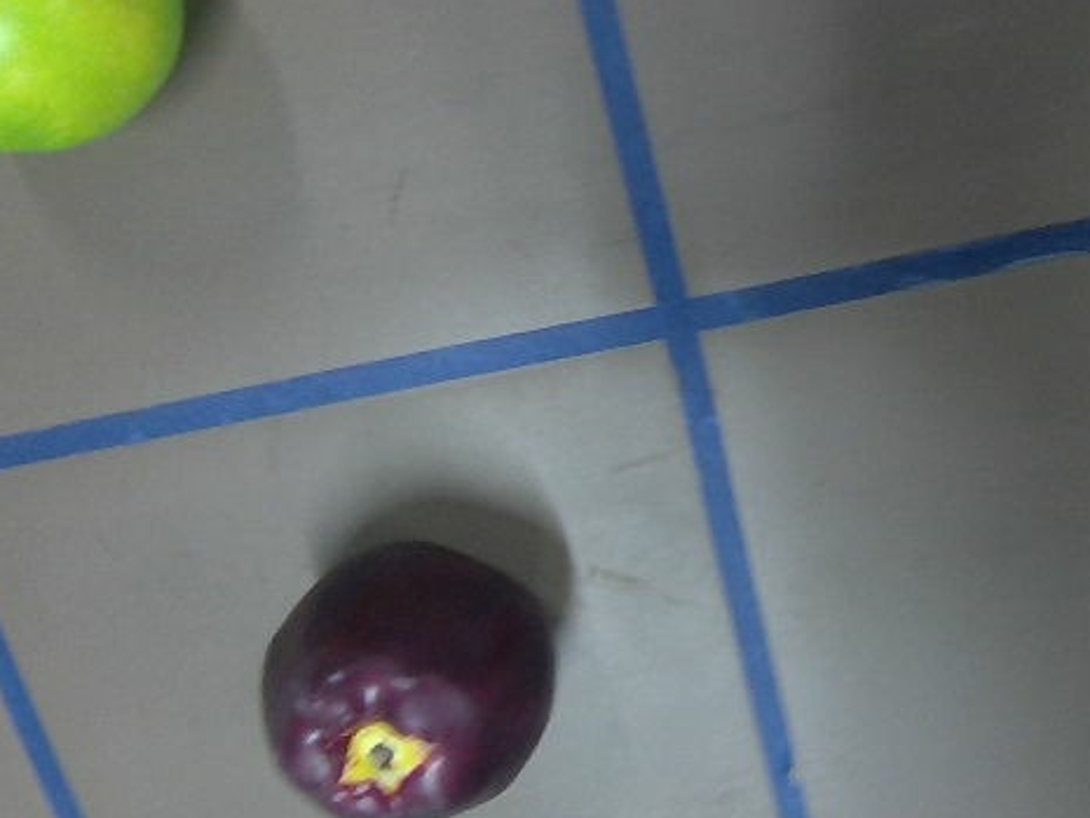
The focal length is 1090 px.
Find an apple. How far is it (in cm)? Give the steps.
Location: (409, 664)
Edges: (342, 816), (471, 558)
Size in the image = √((471 - 342)² + (816 - 558)²) = 288 px
Physical size ≈ 7.6 cm
Depth = focal length × physical size / size in the image = 1090 × 7.6 / 288 = 28.8 cm
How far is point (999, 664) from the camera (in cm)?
34.7
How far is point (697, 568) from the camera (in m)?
0.339
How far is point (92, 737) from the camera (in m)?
0.358
